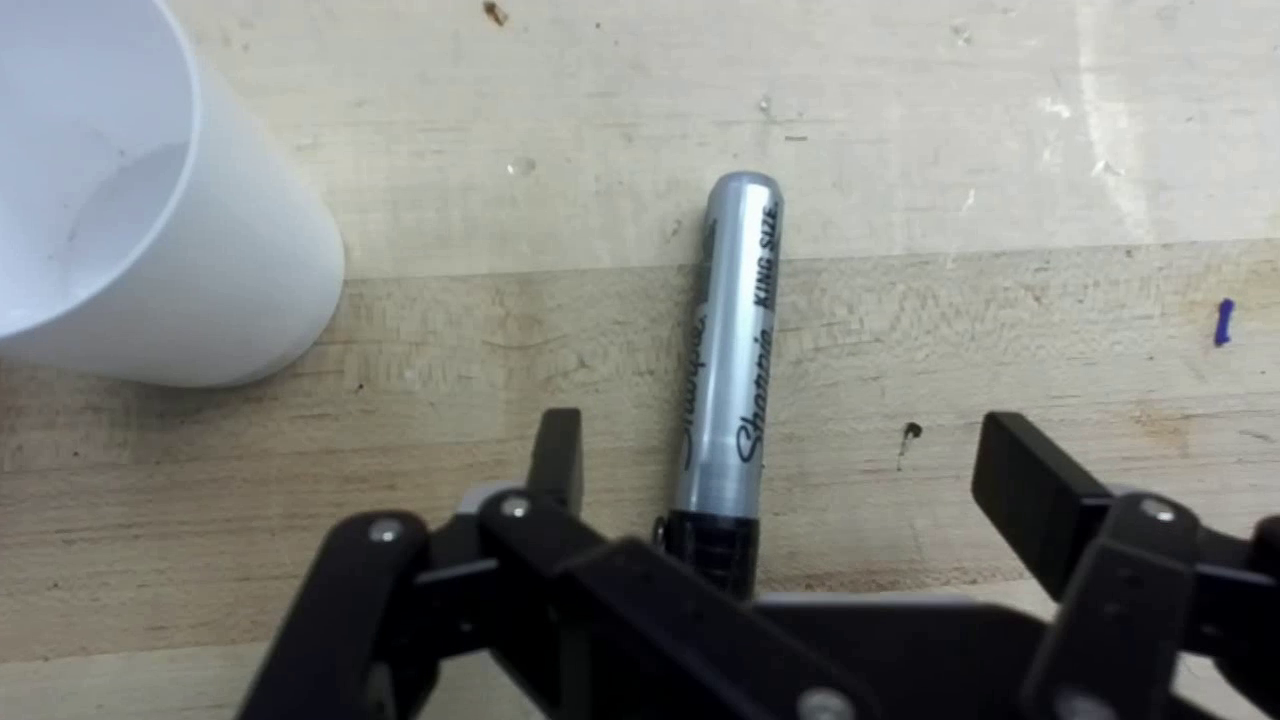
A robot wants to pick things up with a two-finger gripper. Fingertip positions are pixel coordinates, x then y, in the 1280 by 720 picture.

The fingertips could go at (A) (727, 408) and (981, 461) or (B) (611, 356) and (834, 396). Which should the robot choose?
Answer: B

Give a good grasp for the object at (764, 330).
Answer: [[643, 368], [800, 388]]

